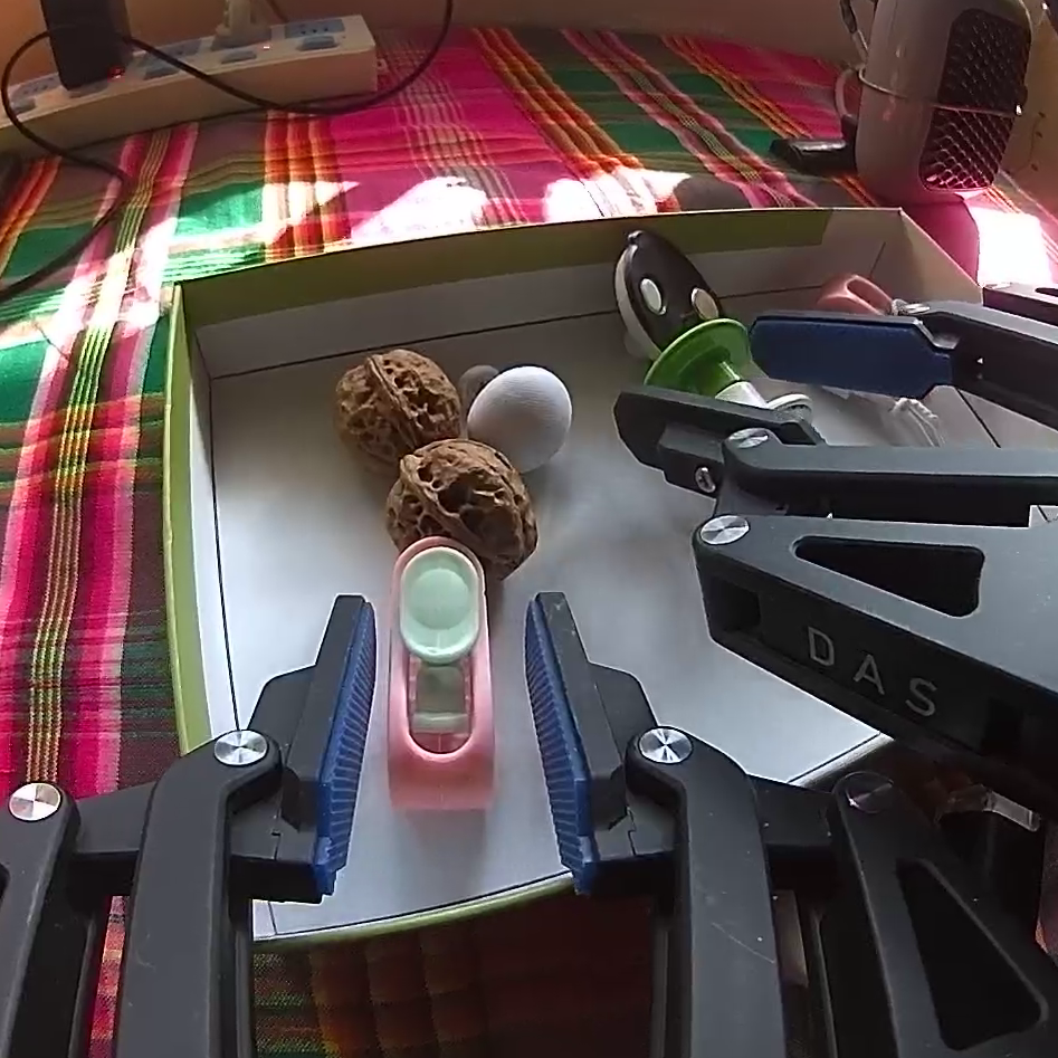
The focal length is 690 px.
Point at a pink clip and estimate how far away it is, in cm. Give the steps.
Location: (444, 716)
Edges: (390, 673), (489, 673)
Apparent span = 489 - 390 = 99 px
Physical span: about 1.7 cm
Depth = focal length * physical span / apparent span = 690 * 1.7 / 99 = 11.8 cm
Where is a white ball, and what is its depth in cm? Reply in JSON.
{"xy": [517, 413], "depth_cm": 15.2}
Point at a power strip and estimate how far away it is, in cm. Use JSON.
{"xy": [307, 60], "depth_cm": 30.3}
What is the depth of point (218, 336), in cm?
17.5
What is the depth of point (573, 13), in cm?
41.6
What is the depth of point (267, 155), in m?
0.27
